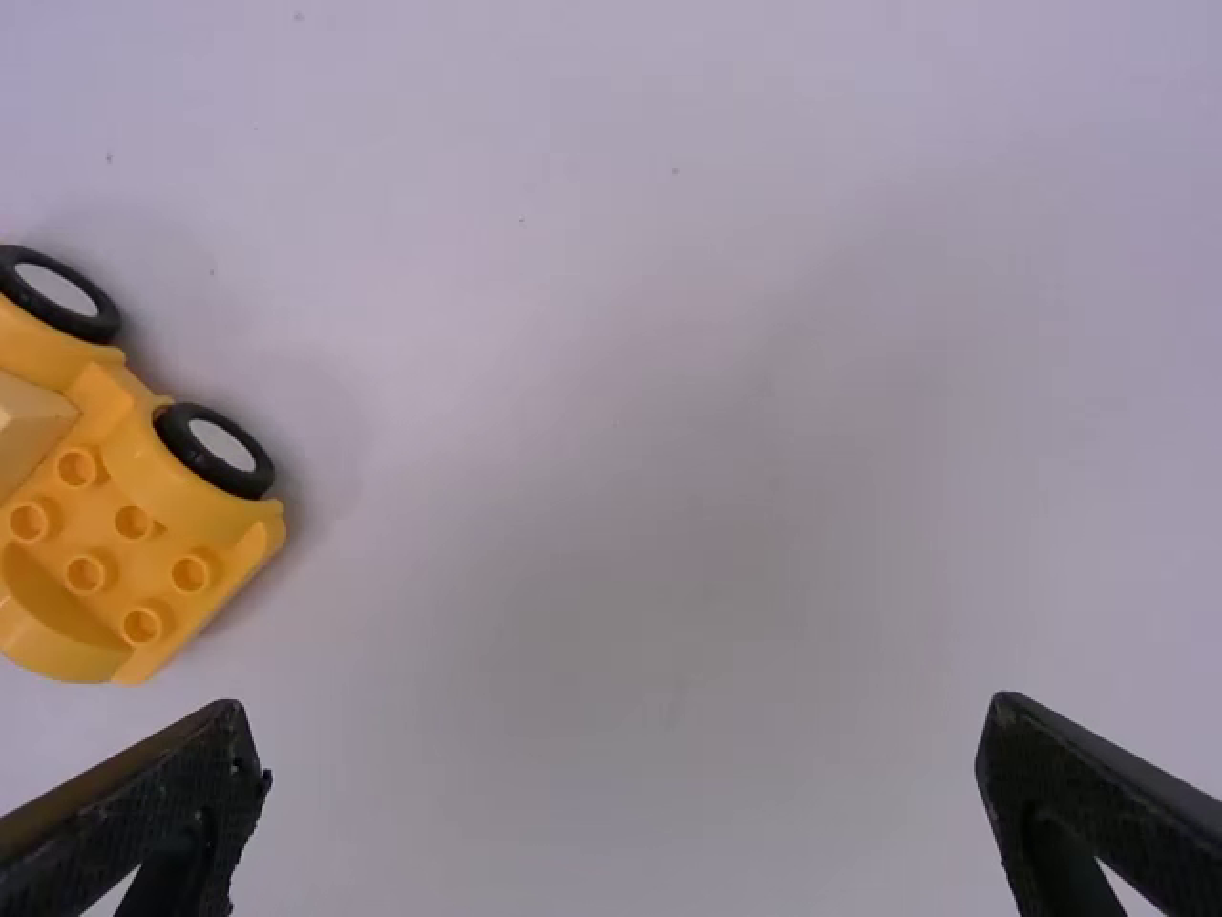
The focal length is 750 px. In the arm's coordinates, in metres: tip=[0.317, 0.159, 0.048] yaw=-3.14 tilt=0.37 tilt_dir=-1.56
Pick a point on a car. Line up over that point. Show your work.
Car: at (138, 511)
Going straight down, the gripper lands at: (620, 583)
Offset right in the image ≈ -0.102 m
Offset up in the image ≈ 0.021 m
Image right, in the arm's axes = (cos(yaw), sin(yaw)) = (cos(-3.14), sin(-3.14)) = (-1.000, -0.002)
Image up, in the arm's axes = (-sin(yaw), cos(yaw)) = (0.002, -1.000)
Move = offset right × image right + offset up × image up = -0.102 × (-1.000, -0.002) + 0.021 × (0.002, -1.000) = (0.102, -0.021) m
Target = tip + move = (0.317, 0.159) + (0.102, -0.021) = (0.419, 0.138) m
Length of the move = √(0.102² + (-0.021)²) = 0.104 m
Lined up to begin with (within 0.02 m)? 0.104 ≥ 0.02, so no
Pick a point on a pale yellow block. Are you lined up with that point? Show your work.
Pale yellow block: at (35, 415)
Going straight down, the gripper lands at: (620, 583)
Offset right in the image ≈ -0.113 m
Offset up in the image ≈ 0.042 m
Image right, in the arm's axes = (cos(yaw), sin(yaw)) = (cos(-3.14), sin(-3.14)) = (-1.000, -0.002)
Image up, in the arm's axes = (-sin(yaw), cos(yaw)) = (0.002, -1.000)
Move = offset right × image right + offset up × image up = -0.113 × (-1.000, -0.002) + 0.042 × (0.002, -1.000) = (0.113, -0.042) m
Target = tip + move = (0.317, 0.159) + (0.113, -0.042) = (0.430, 0.117) m
Length of the move = √(0.113² + (-0.042)²) = 0.121 m
Lined up (within 0.02 m)? 0.121 ≥ 0.02, so no
